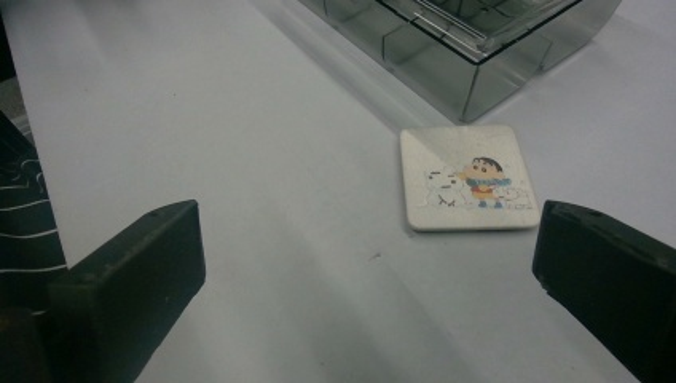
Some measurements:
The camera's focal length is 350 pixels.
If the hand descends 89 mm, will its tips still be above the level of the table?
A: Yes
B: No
B
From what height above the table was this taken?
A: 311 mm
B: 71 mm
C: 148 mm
C
